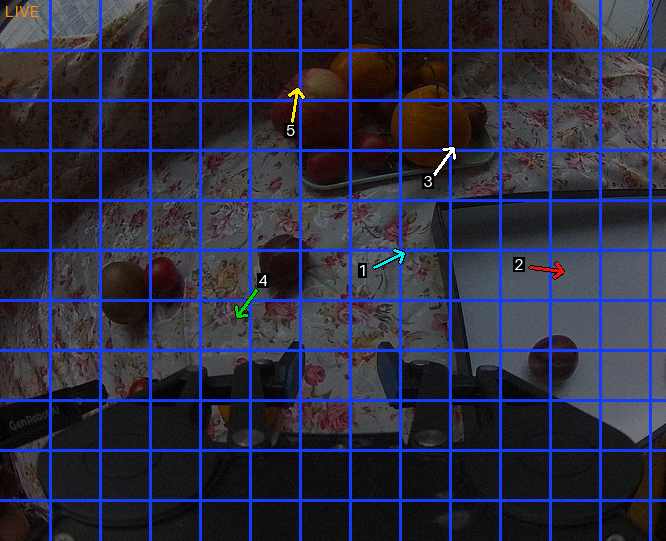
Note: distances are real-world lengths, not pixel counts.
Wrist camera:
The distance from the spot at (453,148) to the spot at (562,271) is 5.3 inches.
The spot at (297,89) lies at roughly 8.5 inches from the camera.
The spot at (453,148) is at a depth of 8.8 inches.
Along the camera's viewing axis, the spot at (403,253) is 9.2 inches out.
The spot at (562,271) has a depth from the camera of 8.2 inches.
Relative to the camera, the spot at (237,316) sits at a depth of 9.3 inches.
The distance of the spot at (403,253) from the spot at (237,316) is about 5.5 inches.
